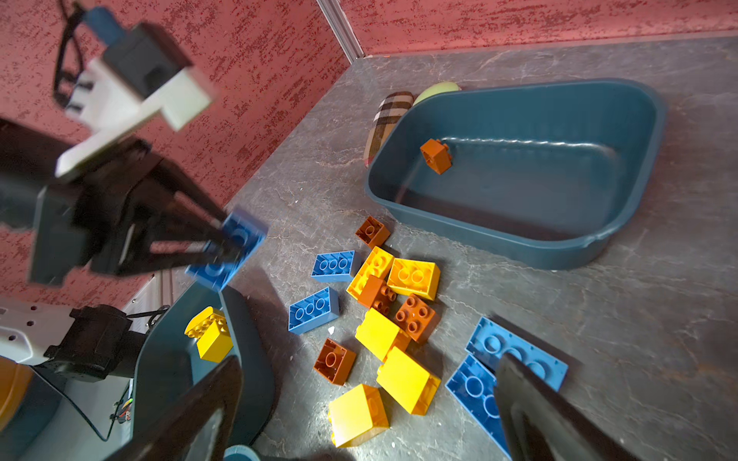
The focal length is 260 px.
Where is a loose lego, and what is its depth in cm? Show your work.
Location: (413, 276)
Edges: (390, 272), (438, 283)
Size in pixels = sqrt((438 - 390)^2 + (283 - 272)^2) = 49 px
Real size ≈ 5.3 cm
Depth = focal length * real size / size in pixels = 260 * 5.3 / 49 = 28.1 cm
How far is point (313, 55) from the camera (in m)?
0.714
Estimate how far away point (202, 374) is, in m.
0.391
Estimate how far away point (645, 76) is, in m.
0.273
